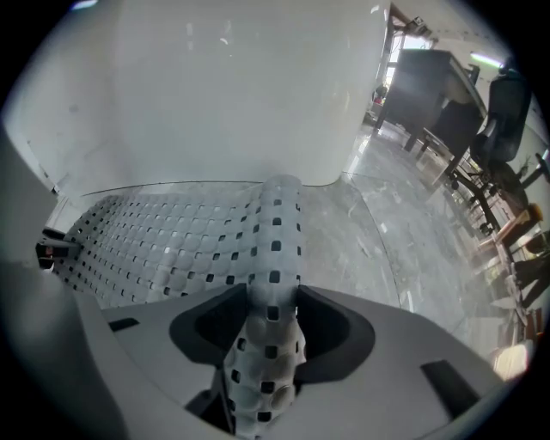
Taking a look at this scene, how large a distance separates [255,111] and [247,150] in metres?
0.061

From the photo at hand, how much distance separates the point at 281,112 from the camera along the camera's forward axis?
14.1cm

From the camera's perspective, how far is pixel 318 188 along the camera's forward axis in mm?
233

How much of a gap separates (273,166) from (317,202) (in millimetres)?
96

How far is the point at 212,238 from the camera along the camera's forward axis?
0.138 metres

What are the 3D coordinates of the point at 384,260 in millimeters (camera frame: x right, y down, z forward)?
(163, 56, 150)

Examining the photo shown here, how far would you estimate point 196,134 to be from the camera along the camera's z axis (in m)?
0.161

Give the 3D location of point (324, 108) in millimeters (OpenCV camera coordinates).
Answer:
(69, -152, 134)

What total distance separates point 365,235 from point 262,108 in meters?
0.234

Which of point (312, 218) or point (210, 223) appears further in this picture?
point (312, 218)

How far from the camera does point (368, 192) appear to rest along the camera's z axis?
9.41 inches

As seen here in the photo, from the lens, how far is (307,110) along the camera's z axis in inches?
5.40

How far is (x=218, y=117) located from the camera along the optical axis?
14.3cm

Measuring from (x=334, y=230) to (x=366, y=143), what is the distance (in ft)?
1.860

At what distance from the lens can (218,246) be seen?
134 mm

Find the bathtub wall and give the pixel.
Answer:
(214, 102)

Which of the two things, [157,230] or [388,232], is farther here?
[388,232]

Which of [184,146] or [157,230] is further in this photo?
[184,146]
